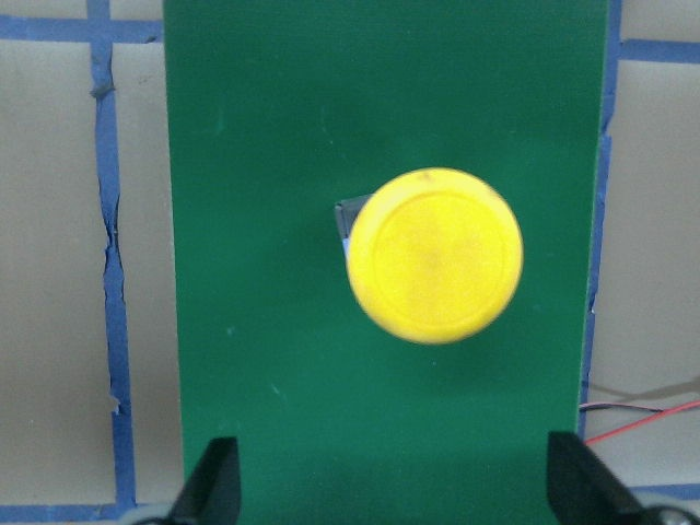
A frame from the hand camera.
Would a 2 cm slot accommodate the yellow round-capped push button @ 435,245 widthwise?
no
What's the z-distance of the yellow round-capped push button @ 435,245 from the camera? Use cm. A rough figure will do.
Maybe 12 cm.
